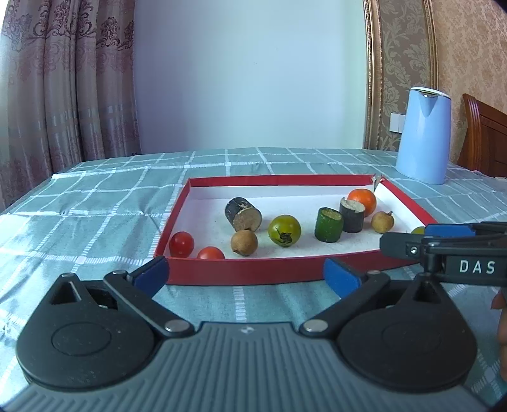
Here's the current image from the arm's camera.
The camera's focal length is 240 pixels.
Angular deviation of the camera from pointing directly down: 63 deg
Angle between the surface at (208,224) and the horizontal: 0 deg
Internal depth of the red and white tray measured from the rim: 31 mm
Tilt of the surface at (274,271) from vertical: 6 deg
